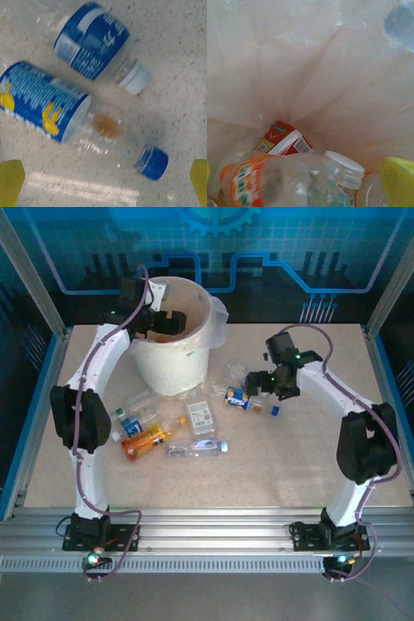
- The gripper tips — how far from the bag liner at [281, 60]? Measure in m. No need to be exact.
- roughly 0.09 m
